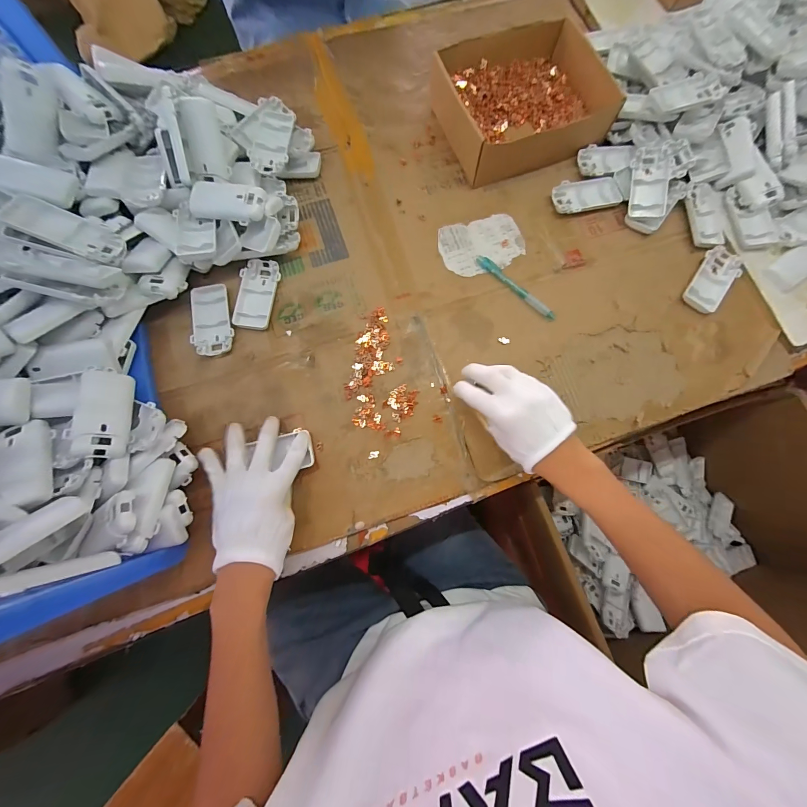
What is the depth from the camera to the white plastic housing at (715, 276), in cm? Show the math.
Opposite edges: (731, 252), (692, 308)
True size across the line of sight ~ 9.5 cm
Size in the image = sqrt((731 - 692)**2 + (308 - 252)**2) = 68 px
Focal length ~ 340 px
Distance = focal length * true size / size in the image = 340 * 9.5 / 68 = 47.5 cm
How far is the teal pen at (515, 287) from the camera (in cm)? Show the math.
Opposite edges: (477, 257), (554, 318)
True size across the line of sight ~ 13.4 cm
Size in the image = sqrt((554 - 477)**2 + (318 - 257)**2) = 98 px
Distance = focal length * true size / size in the image = 340 * 13.4 / 98 = 46.5 cm
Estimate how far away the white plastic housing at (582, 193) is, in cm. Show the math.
Opposite edges: (551, 201), (620, 190)
True size across the line of sight ~ 10.1 cm
Size in the image = sqrt((620 - 551)**2 + (201 - 190)**2) = 70 px
Distance = focal length * true size / size in the image = 340 * 10.1 / 70 = 49.1 cm
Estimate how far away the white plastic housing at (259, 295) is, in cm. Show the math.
Opposite edges: (263, 260), (250, 330)
True size across the line of sight ~ 9.5 cm
Size in the image = sqrt((263 - 250)**2 + (330 - 260)**2) = 71 px
Distance = focal length * true size / size in the image = 340 * 9.5 / 71 = 45.5 cm
